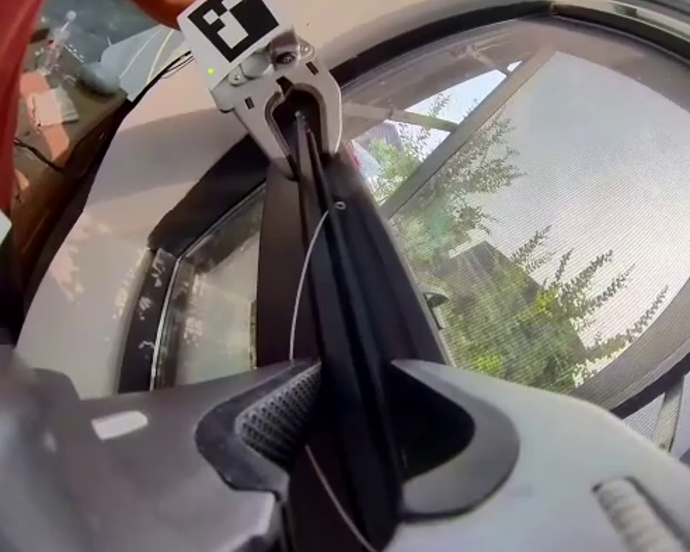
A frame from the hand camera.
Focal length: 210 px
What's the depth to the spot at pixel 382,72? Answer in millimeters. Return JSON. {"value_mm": 309}
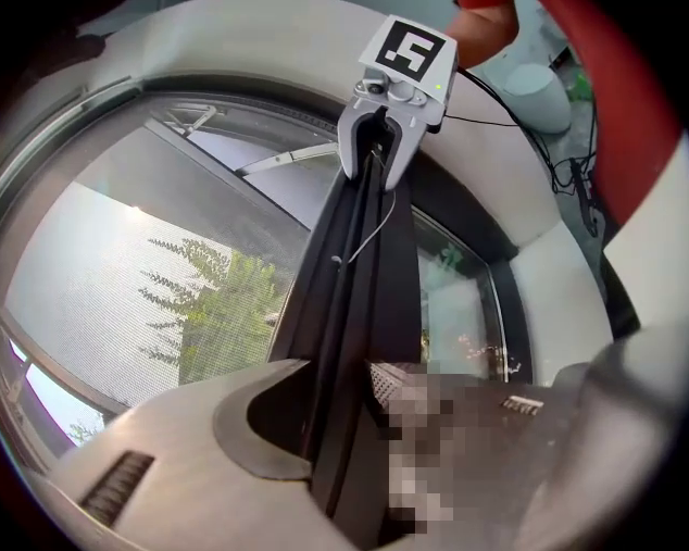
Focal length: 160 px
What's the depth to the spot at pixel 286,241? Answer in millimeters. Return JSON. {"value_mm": 521}
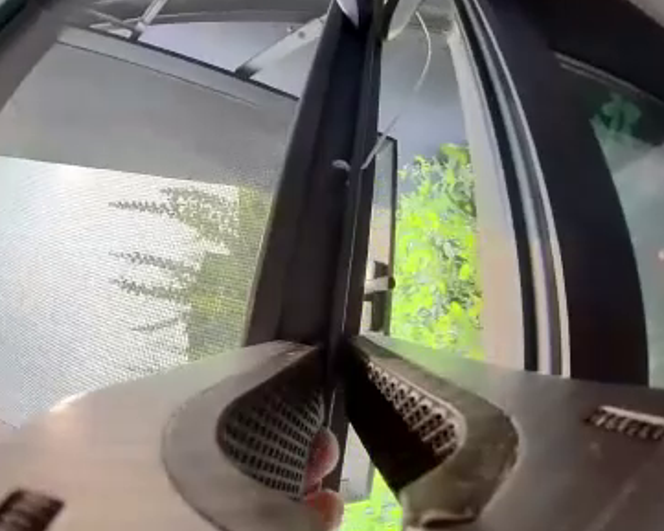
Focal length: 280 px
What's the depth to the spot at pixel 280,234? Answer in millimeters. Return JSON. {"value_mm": 117}
